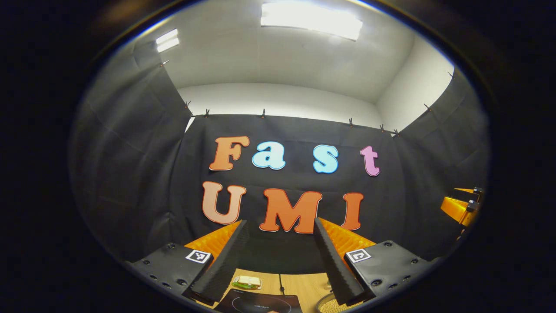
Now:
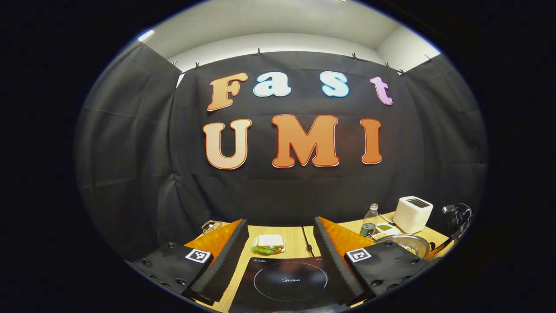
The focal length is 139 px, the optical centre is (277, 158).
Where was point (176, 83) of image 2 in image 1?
[185, 127]
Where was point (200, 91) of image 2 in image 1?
[206, 144]
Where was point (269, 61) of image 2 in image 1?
[271, 126]
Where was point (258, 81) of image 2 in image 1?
[257, 149]
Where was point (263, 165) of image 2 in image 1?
[251, 226]
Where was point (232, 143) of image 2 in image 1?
[226, 204]
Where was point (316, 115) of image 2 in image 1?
[303, 191]
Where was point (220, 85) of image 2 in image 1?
[224, 145]
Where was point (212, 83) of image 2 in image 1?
[217, 140]
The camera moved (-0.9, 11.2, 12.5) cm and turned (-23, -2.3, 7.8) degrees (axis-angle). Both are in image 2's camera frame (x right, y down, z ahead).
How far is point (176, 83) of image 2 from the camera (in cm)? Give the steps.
Same point in image 1: (185, 127)
Lens distortion: too large to triangulate
Depth ≈ 69.8 cm
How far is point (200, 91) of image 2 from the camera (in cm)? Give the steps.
Same point in image 1: (206, 144)
Lens distortion: too large to triangulate
Depth ≈ 71.8 cm
